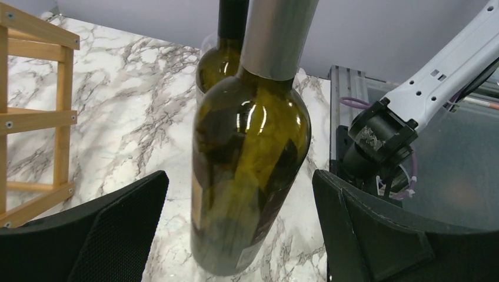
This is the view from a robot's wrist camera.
Operator: With the gripper at the image centre, which of its sides is more likely to bump the wooden wine rack at (30, 44), right or left?
[a] right [b] left
Robot: [b]
Operator: Should the camera pan left to bring the wooden wine rack at (30, 44) to the centre of the shot?
[a] yes [b] no
Robot: [a]
